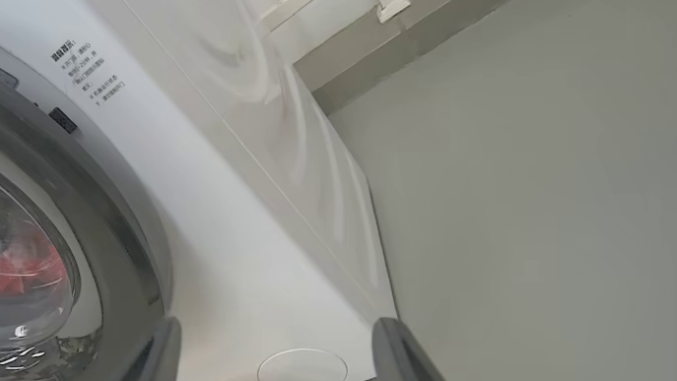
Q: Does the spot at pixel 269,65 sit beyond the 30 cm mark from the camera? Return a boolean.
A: True
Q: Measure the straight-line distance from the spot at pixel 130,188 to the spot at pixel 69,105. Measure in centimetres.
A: About 7.7 cm.
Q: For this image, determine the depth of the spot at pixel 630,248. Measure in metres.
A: About 0.547 m.
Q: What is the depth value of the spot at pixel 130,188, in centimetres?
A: About 37.6 cm.
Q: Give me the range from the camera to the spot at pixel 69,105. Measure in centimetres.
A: About 35.2 cm.
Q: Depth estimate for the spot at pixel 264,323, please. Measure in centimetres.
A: About 49.0 cm.
